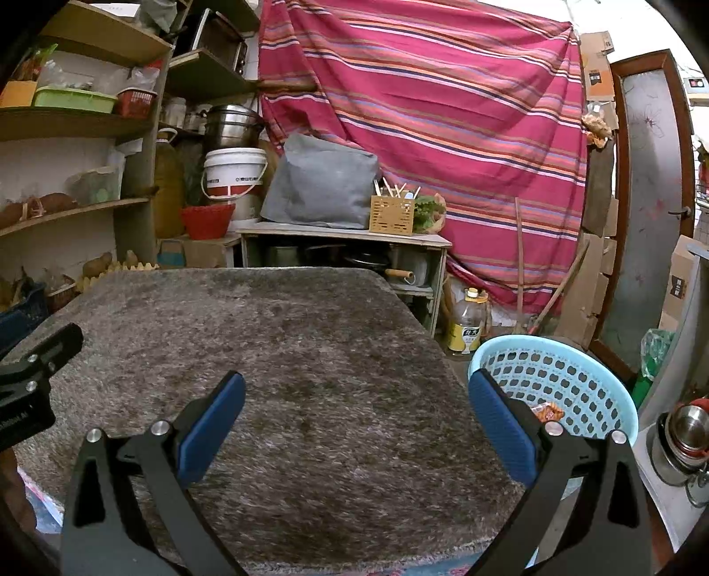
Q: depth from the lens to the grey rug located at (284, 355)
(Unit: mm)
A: around 304 millimetres
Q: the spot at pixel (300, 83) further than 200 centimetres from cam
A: no
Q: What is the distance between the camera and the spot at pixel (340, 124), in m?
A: around 1.120 metres
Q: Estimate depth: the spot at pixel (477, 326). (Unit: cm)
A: around 115.2 centimetres
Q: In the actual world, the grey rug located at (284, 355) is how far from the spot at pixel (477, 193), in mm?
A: around 1261 millimetres
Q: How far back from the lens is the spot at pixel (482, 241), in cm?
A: around 127.7 centimetres
